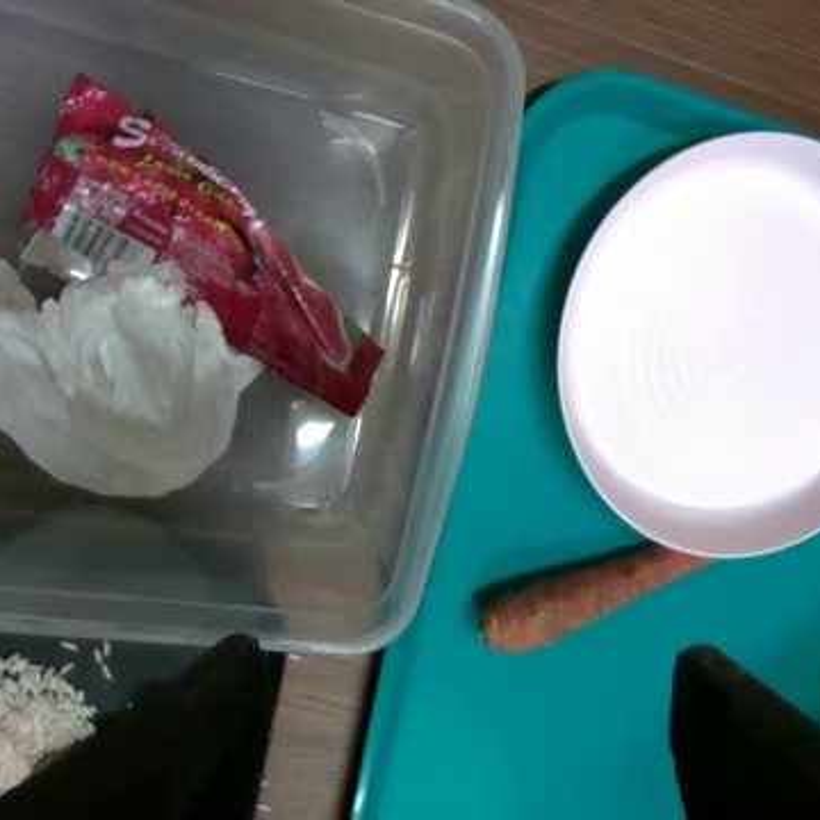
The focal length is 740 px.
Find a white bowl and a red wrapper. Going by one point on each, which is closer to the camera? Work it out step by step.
White bowl: pixel (748, 340), depth ≈ 34.4 cm
Red wrapper: pixel (135, 203), depth ≈ 25.9 cm
Depths: 25.9 < 34.4
Answer: red wrapper
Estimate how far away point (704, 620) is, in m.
0.368
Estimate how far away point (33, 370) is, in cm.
23.9
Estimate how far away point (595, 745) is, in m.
0.365
